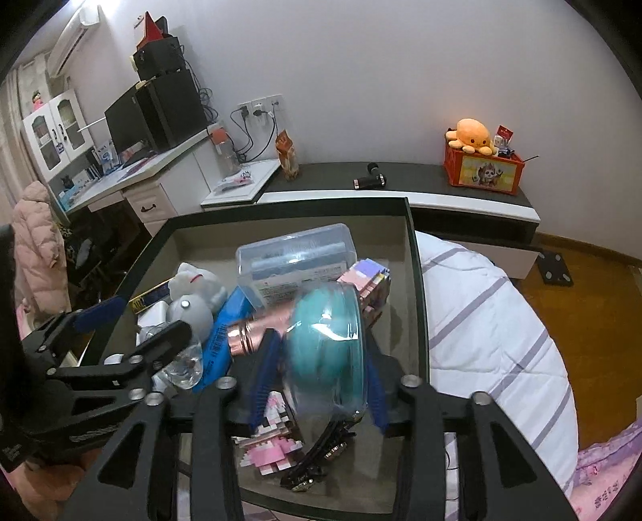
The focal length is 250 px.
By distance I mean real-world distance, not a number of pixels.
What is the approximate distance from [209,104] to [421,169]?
1.115m

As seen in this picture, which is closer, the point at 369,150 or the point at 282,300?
the point at 282,300

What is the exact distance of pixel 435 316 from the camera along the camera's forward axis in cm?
18.2

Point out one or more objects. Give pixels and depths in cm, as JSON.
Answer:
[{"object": "teal jar", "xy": [325, 353], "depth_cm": 9.5}, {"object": "tray", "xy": [413, 256], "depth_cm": 16.7}]

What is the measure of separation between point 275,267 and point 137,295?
6.97 inches

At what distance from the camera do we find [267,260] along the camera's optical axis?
176 mm

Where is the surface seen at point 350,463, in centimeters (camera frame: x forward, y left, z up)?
(12.2, -2.2, -11.9)

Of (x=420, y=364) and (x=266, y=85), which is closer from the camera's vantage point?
(x=420, y=364)

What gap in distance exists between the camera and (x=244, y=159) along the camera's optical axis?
121.7cm

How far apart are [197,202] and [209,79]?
2.219 feet

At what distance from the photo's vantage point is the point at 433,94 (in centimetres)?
74.5

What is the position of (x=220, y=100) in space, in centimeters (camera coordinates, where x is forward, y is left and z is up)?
(97.3, 49.3, 89.8)

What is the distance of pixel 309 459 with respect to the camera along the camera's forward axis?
118 millimetres

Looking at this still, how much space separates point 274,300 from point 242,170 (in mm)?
1179

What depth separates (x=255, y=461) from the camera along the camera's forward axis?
11.4 cm

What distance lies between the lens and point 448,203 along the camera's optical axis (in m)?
0.771

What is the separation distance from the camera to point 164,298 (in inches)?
8.69

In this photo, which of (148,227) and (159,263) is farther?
(148,227)
